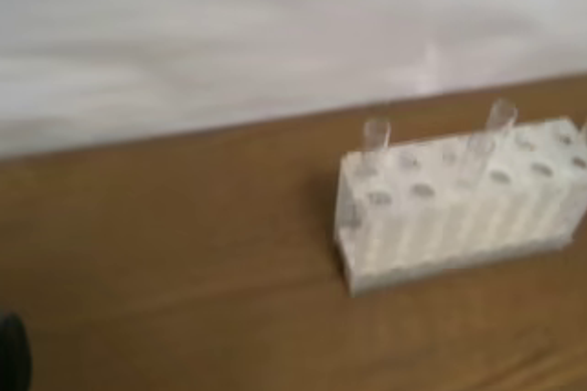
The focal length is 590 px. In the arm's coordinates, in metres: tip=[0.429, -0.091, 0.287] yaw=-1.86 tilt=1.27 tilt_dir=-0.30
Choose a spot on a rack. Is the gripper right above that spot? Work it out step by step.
Rack: at (474, 207)
Spot straight below the gripper: below the image
Gap right in the image ~ 0.105 m
Gap up in the image ~ 0.204 m
Image right, in the arm's axes = (cos(yaw), sin(yaw)) = (cos(-1.86), sin(-1.86)) = (-0.285, -0.958)
Image up, in the arm's axes = (-sin(yaw), cos(yaw)) = (0.958, -0.285)
Move = gap right * image right + gap up * image up = 0.105 * (-0.285, -0.958) + 0.204 * (0.958, -0.285) = (0.166, -0.159) m
Goal = tip + move = (0.429, -0.091) + (0.166, -0.159) = (0.595, -0.250) m
Distance to move = sqrt(0.166**2 + (-0.159)**2) = 0.230 m
Lined up (within 0.02 m)? 0.230 >= 0.02, so no
